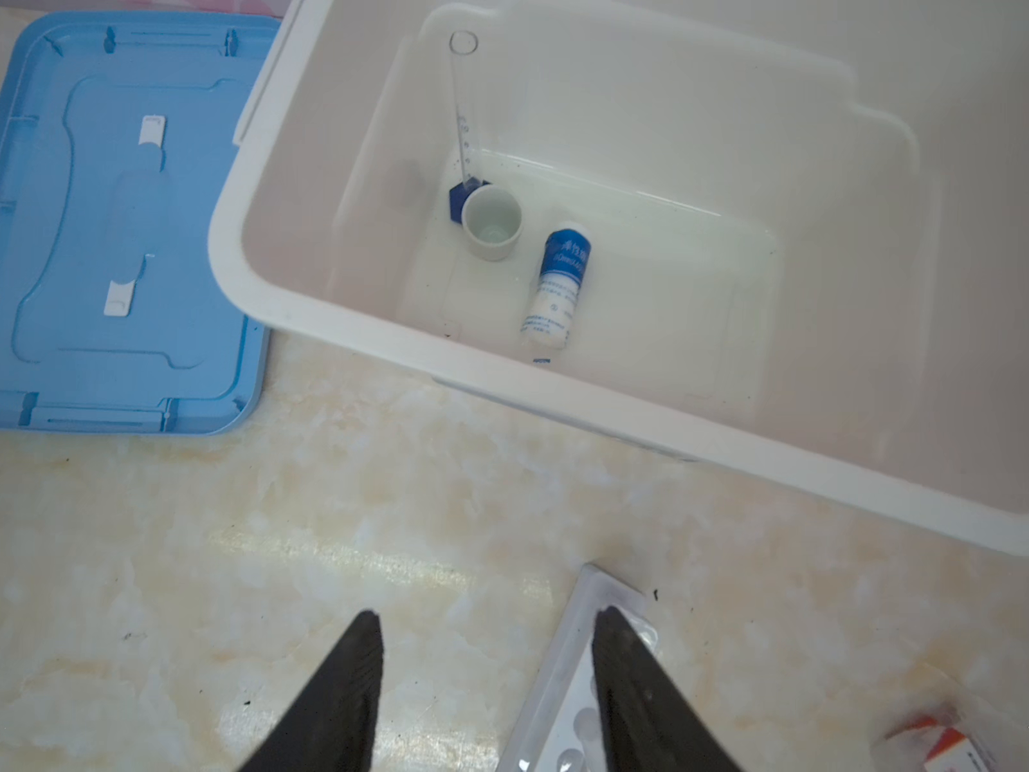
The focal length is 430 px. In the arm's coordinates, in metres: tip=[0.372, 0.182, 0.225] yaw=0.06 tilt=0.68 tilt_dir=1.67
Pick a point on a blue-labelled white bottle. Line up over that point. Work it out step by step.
Blue-labelled white bottle: at (559, 287)
Spot straight below the gripper: (488, 531)
Offset right in the image ≈ 0.051 m
Offset up in the image ≈ 0.156 m
Image right, in the arm's axes = (cos(yaw), sin(yaw)) = (cos(0.06), sin(0.06)) = (0.998, 0.060)
Image up, in the arm's axes = (-sin(yaw), cos(yaw)) = (-0.060, 0.998)
Move = offset right × image right + offset up × image up = 0.051 × (0.998, 0.060) + 0.156 × (-0.060, 0.998) = (0.042, 0.159) m
Target = tip + move = (0.372, 0.182) + (0.042, 0.159) = (0.414, 0.341) m
Length of the move = √(0.042² + 0.159²) = 0.164 m
Lined up already (within 0.02 m)? 0.164 ≥ 0.02, so no
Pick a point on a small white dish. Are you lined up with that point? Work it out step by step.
Small white dish: at (491, 220)
Spot straight below the gripper: (488, 531)
Offset right in the image ≈ 0.005 m
Offset up in the image ≈ 0.212 m
Image right, in the arm's axes = (cos(yaw), sin(yaw)) = (cos(0.06), sin(0.06)) = (0.998, 0.060)
Image up, in the arm's axes = (-sin(yaw), cos(yaw)) = (-0.060, 0.998)
Move = offset right × image right + offset up × image up = 0.005 × (0.998, 0.060) + 0.212 × (-0.060, 0.998) = (-0.008, 0.212) m
Target = tip + move = (0.372, 0.182) + (-0.008, 0.212) = (0.364, 0.394) m
Length of the move = √((-0.008)² + 0.212²) = 0.212 m
Lined up (within 0.02 m)? 0.212 ≥ 0.02, so no
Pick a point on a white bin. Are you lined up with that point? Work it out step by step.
White bin: at (244, 267)
Spot straight below the gripper: (488, 531)
Offset right in the image ≈ -0.087 m
Offset up in the image ≈ 0.103 m
Image right, in the arm's axes = (cos(yaw), sin(yaw)) = (cos(0.06), sin(0.06)) = (0.998, 0.060)
Image up, in the arm's axes = (-sin(yaw), cos(yaw)) = (-0.060, 0.998)
Move = offset right × image right + offset up × image up = -0.087 × (0.998, 0.060) + 0.103 × (-0.060, 0.998) = (-0.093, 0.098) m
Target = tip + move = (0.372, 0.182) + (-0.093, 0.098) = (0.279, 0.280) m
Length of the move = √((-0.093)² + 0.098²) = 0.135 m
Lined up (within 0.02 m)? 0.135 ≥ 0.02, so no
